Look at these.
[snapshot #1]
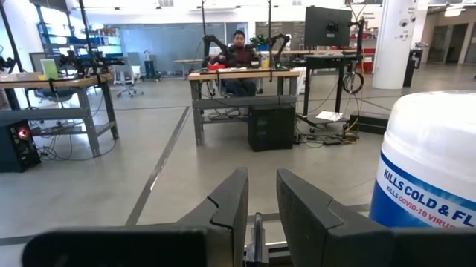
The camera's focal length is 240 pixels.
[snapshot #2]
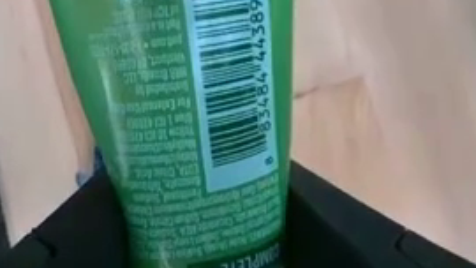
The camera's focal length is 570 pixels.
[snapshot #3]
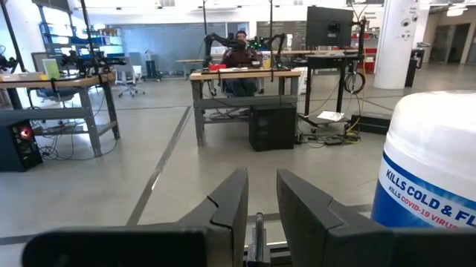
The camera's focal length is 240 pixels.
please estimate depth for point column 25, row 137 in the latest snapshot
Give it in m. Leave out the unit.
2.64

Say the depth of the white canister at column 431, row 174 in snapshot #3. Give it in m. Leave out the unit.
0.12

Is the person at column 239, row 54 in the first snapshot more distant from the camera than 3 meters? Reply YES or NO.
NO

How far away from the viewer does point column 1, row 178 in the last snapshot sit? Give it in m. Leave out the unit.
2.46

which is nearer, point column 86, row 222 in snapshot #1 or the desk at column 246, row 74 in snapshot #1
point column 86, row 222 in snapshot #1

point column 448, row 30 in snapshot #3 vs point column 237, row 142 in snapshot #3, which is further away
point column 448, row 30 in snapshot #3

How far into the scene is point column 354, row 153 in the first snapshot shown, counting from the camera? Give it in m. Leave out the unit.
2.35

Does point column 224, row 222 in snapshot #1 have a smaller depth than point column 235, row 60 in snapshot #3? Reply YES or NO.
YES

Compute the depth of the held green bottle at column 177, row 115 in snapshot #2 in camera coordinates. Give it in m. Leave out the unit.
0.08

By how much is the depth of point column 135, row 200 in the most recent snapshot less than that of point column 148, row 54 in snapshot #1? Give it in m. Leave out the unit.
3.29

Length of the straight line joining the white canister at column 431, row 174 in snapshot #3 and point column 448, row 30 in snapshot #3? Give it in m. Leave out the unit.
6.50

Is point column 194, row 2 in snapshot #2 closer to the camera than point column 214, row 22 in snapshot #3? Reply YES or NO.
YES

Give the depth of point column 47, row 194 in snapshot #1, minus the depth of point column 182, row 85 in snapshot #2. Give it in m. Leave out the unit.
2.04

